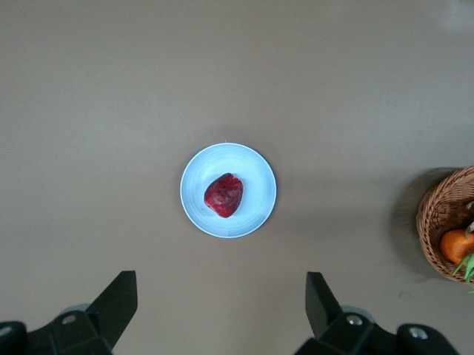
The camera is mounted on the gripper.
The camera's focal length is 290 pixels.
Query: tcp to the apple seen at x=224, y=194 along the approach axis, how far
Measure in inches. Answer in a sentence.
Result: The apple seen at x=224, y=194 lies ahead of the gripper tips, along the gripper axis, by 14.8in.
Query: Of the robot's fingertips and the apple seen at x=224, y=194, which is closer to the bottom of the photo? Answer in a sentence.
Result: The robot's fingertips are nearer the bottom of the photo than the apple seen at x=224, y=194.
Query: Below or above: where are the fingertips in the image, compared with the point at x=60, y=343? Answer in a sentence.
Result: The fingertips appear above the point at x=60, y=343 in the image.
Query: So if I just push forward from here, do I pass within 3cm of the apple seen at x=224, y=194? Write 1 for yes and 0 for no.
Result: 1
